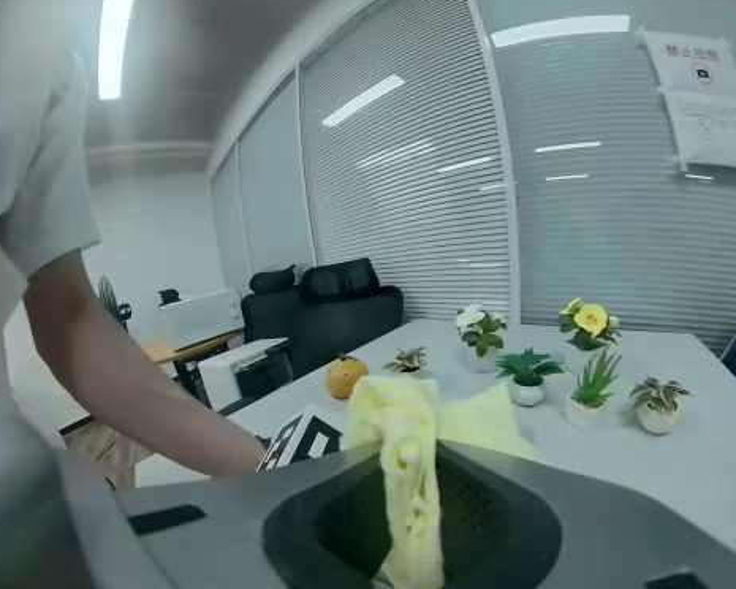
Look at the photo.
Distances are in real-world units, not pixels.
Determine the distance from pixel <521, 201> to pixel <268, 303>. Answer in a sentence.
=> A straight line from pixel <521, 201> to pixel <268, 303> would be 138 centimetres long.
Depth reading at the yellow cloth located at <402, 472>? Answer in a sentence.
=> In this image, the depth of the yellow cloth located at <402, 472> is roughly 8 centimetres.
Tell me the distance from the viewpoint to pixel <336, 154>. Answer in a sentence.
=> Relative to the camera, pixel <336, 154> sits at a depth of 118 centimetres.
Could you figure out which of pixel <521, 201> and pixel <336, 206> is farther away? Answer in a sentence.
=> Of pixel <521, 201> and pixel <336, 206>, the camera is farther from pixel <336, 206>.
